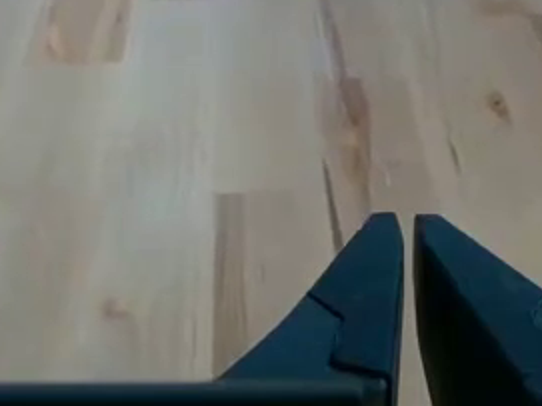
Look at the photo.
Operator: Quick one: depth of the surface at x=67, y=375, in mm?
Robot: 220 millimeters
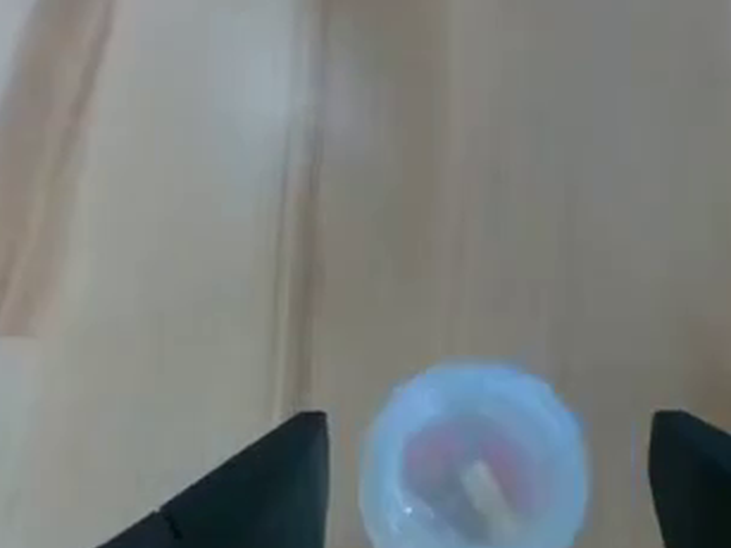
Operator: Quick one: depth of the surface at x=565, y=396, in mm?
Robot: 165 millimeters
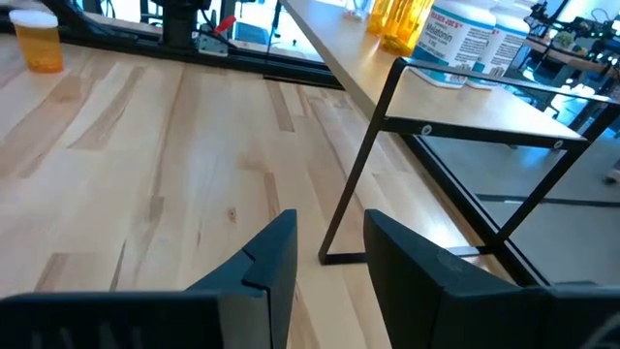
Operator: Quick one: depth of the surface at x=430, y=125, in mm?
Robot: 206 millimeters
